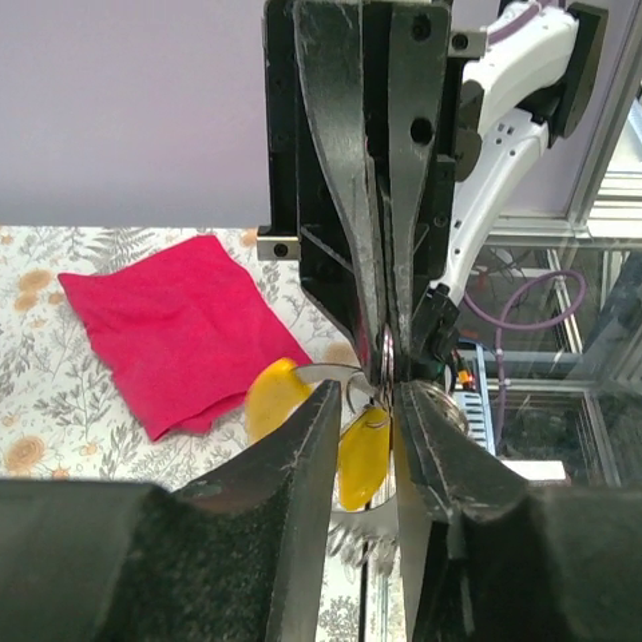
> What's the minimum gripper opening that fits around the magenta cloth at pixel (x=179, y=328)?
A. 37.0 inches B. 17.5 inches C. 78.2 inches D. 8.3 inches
D.
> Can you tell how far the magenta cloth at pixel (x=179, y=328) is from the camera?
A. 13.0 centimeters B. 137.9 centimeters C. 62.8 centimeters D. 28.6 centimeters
C.
